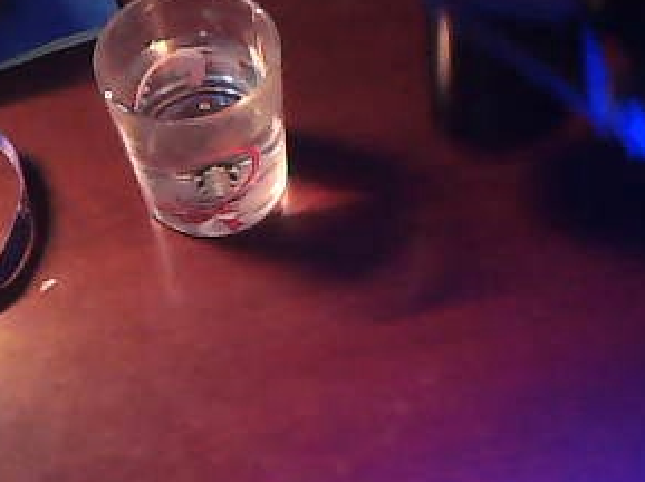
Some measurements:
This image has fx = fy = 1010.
Q: camera to the spot at 146,103 distance pls
I need it in centimetres.
A: 46.0 cm
Q: camera to the spot at 114,150 distance pls
I need it in centimetres.
A: 52.7 cm
Q: camera to the spot at 297,83 distance pls
I need it in centimetres.
A: 54.5 cm
Q: camera to the spot at 572,193 distance pls
I need it in centimetres.
A: 50.3 cm
Q: camera to the spot at 454,302 distance pls
I need it in centimetres.
A: 47.3 cm
Q: camera to the spot at 201,304 distance pls
I need it in centimetres.
A: 47.7 cm
Q: Report the point-to-point distance between the spot at 114,150 and the spot at 201,304. I need it in centimetres.
A: 10.4 cm
Q: From where this photo was taken, how far away is the spot at 389,201 (centimetres)?
A: 50.3 cm
